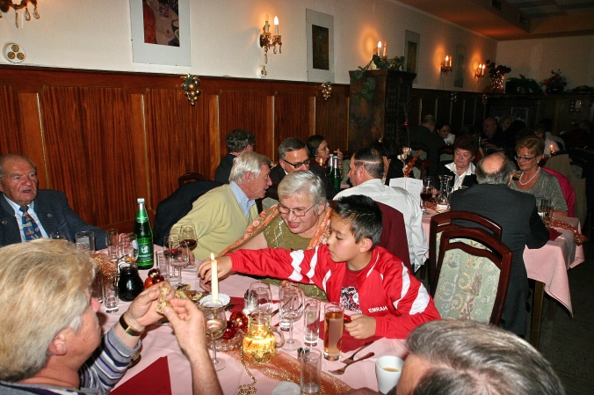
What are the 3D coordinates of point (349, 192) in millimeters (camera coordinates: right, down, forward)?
(393, -40, 3025)

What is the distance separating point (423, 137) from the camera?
23.6 feet

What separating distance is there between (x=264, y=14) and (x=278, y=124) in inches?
61.3

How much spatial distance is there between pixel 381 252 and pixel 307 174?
2.29 ft

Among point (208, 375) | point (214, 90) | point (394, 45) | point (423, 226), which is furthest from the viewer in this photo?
point (394, 45)

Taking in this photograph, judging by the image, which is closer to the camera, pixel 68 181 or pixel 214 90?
pixel 68 181

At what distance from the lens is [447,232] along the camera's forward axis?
2.26 metres

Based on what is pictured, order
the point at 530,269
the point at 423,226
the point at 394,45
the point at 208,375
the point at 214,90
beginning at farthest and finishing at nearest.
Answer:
the point at 394,45, the point at 214,90, the point at 423,226, the point at 530,269, the point at 208,375

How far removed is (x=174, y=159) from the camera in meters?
4.86

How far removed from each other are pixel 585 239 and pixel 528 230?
35.2 inches

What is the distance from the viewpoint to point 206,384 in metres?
1.11

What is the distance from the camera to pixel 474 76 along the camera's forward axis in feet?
40.9

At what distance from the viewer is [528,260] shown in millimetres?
2951

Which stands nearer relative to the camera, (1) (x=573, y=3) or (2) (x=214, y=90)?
(2) (x=214, y=90)

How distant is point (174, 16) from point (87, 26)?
102 cm

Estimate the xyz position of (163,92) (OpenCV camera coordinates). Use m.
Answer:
(-1.52, -1.20, 4.61)

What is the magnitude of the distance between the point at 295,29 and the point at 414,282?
541 cm

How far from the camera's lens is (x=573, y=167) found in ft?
16.3

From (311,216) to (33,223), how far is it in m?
2.08

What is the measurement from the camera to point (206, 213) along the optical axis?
109 inches

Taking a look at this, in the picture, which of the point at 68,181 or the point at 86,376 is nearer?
the point at 86,376

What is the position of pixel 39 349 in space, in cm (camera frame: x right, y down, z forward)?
(-62, 36, 96)

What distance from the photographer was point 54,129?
3.75m
